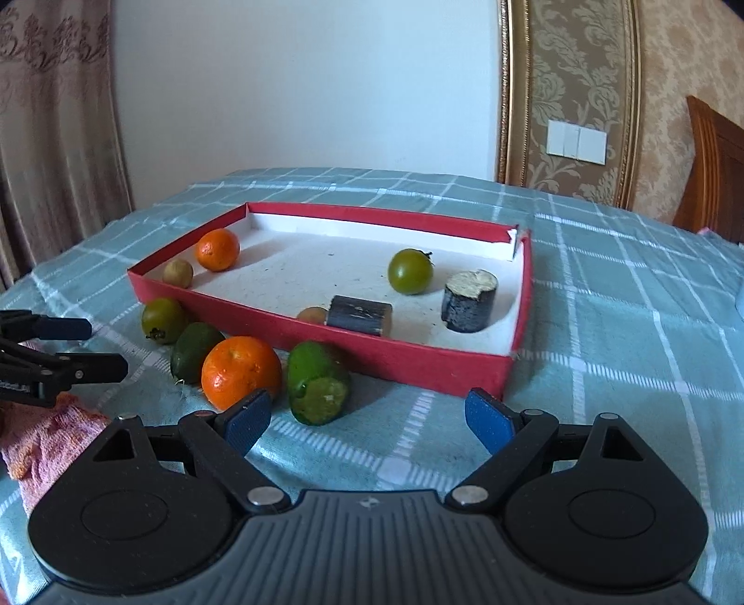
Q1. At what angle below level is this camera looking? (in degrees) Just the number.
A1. 33

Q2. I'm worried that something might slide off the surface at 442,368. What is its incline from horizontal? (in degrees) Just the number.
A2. 85

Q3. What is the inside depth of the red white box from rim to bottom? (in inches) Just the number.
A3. 1.3

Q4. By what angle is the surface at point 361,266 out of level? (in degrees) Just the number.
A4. 2

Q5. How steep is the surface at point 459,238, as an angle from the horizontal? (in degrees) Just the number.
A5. 70

